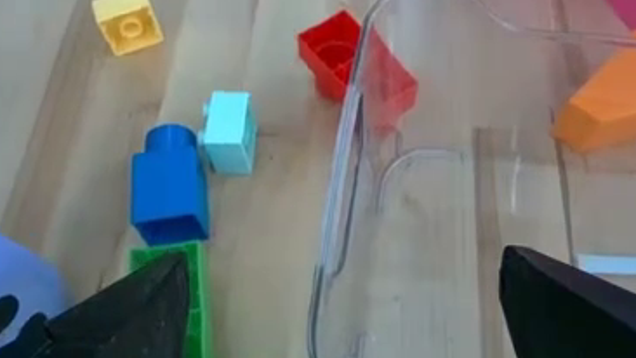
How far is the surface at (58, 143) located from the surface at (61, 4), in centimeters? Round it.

11cm

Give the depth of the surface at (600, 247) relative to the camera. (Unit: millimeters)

276mm

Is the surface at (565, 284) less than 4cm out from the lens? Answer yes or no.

no

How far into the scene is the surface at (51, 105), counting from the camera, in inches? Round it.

13in

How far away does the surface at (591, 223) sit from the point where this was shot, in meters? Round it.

0.28m

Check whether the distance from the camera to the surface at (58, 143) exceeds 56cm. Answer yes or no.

no

